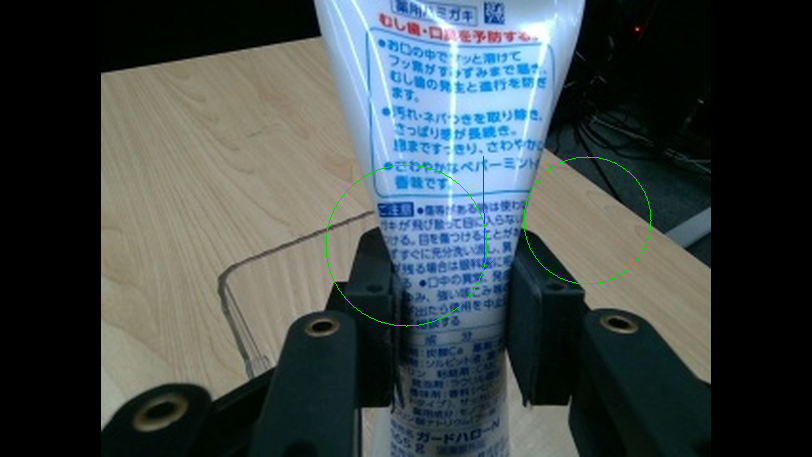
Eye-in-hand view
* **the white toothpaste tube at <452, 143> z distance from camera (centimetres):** 7.6
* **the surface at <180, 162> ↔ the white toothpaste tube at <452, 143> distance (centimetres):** 31.1
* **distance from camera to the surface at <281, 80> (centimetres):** 42.2
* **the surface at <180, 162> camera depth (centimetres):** 32.4
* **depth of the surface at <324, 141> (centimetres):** 35.9
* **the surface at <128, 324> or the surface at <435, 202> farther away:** surface at <128, 324>
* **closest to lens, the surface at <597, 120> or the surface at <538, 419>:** surface at <538, 419>
